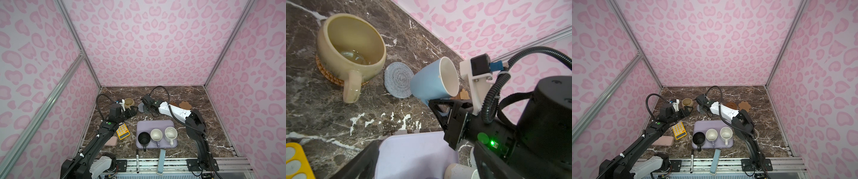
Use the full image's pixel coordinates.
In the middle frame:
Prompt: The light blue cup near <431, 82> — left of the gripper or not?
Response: No.

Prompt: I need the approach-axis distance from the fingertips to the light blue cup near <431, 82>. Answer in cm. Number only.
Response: 12.3

